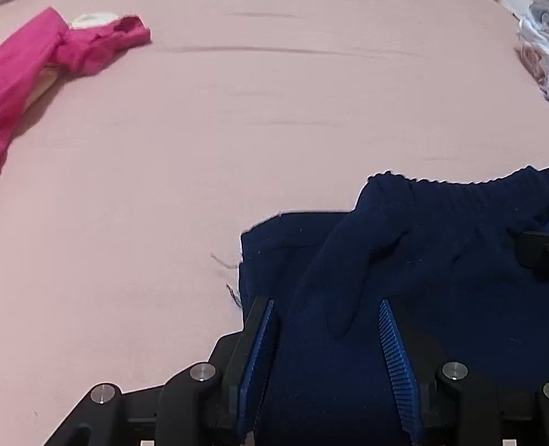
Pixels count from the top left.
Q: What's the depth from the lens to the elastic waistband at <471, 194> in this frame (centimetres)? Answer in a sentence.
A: As far as I can tell, the elastic waistband at <471, 194> is 15.2 cm from the camera.
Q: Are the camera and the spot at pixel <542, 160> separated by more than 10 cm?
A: Yes
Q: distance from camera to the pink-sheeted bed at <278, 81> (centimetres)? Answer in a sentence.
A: Along the camera's viewing axis, the pink-sheeted bed at <278, 81> is 25.8 cm out.
